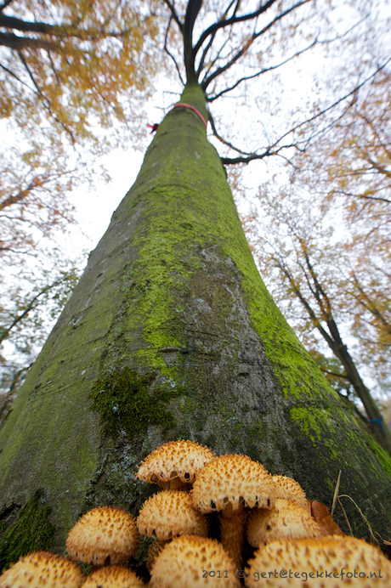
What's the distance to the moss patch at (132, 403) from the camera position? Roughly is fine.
0.33 metres.
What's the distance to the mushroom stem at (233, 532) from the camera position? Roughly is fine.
0.25 metres.
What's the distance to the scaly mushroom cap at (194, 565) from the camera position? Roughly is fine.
0.19 metres.
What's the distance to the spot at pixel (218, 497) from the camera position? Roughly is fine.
0.22 metres.
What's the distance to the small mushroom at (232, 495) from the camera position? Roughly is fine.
0.22 metres.
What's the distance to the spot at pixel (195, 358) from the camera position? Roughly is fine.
0.39 metres.
